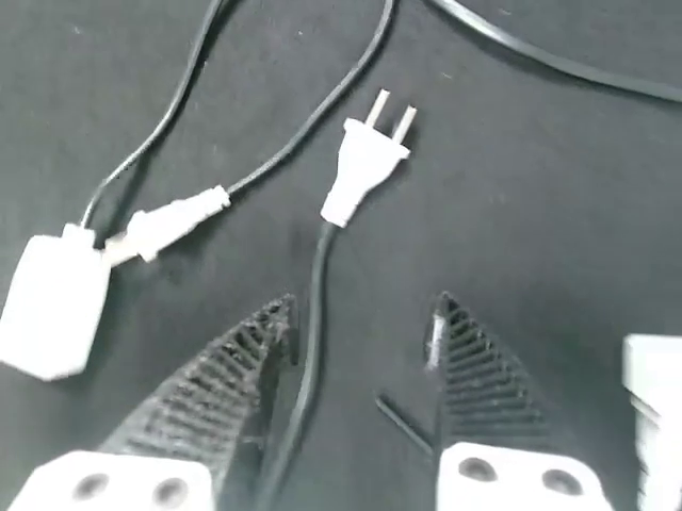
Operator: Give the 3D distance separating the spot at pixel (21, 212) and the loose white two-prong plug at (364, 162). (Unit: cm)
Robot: 14.9cm
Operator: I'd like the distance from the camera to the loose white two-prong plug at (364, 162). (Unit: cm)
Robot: 19.0cm
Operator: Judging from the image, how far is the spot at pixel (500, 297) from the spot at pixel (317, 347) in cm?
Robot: 7.2cm
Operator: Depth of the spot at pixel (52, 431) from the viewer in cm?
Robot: 19.9cm
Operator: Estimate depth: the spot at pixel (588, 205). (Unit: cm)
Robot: 18.0cm
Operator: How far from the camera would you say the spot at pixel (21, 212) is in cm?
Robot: 20.9cm
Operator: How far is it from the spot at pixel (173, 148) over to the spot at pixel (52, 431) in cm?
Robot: 12.7cm
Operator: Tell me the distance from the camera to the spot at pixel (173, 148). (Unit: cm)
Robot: 20.2cm
